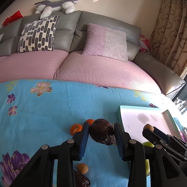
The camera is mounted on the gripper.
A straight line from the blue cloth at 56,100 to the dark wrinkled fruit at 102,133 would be 21.9 cm long.
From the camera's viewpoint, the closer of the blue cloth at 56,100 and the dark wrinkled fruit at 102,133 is the dark wrinkled fruit.
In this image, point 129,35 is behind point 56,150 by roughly 75.4 cm.
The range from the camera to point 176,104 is 100.0 cm.
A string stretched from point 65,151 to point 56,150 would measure 1.4 cm.
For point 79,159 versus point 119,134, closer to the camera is point 79,159.
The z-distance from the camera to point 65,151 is 5.8 cm.
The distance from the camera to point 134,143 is 6.3 cm.
